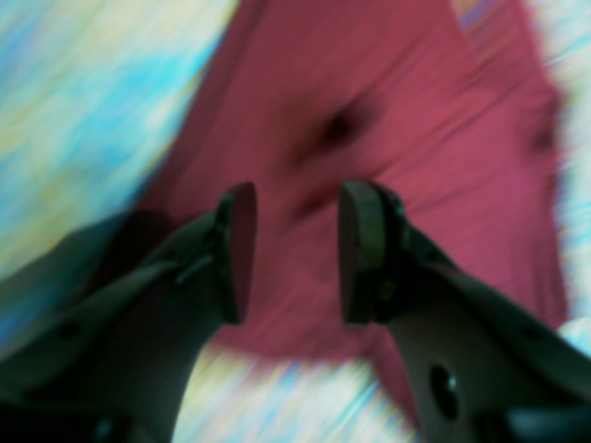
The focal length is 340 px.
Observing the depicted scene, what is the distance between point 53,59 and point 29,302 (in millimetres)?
108

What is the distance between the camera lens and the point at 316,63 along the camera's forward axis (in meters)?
0.236

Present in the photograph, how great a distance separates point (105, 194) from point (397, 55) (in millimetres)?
250

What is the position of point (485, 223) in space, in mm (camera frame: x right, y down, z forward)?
(211, 3, 362)

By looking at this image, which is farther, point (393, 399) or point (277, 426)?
point (393, 399)

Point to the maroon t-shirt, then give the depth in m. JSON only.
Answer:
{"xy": [401, 153], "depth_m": 0.287}

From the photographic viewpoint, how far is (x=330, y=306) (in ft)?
0.793

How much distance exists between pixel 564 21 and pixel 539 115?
0.636 feet

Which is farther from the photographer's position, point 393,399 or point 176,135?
point 393,399

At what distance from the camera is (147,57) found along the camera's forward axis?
0.574 ft

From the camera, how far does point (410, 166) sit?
0.961 feet

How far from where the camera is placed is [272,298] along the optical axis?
0.708ft

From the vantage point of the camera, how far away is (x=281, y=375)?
218 millimetres

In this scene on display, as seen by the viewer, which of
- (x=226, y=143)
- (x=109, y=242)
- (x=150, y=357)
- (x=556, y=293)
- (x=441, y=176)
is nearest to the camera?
(x=150, y=357)

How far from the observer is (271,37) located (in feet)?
0.708

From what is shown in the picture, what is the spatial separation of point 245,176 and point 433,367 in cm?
15.5

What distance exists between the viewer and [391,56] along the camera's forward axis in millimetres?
279

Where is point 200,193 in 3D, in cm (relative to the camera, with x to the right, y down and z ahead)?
(-5.3, -1.6, 18.9)
